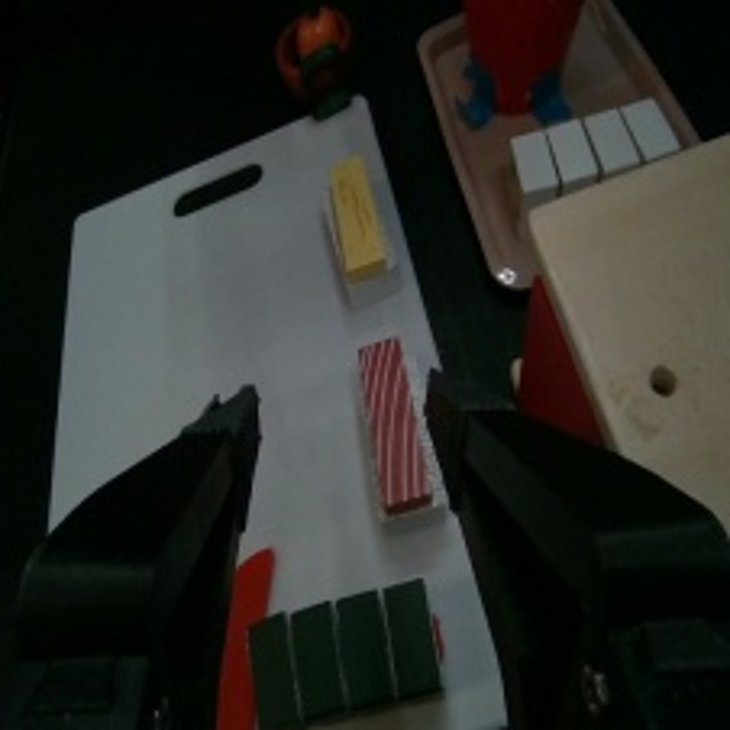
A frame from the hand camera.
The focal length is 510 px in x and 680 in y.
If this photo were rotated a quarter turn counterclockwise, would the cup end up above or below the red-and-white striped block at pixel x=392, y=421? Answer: Above.
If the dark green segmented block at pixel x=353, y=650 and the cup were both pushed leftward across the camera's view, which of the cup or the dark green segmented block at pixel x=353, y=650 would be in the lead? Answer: The dark green segmented block.
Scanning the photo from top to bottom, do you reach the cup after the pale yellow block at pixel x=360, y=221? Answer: No.
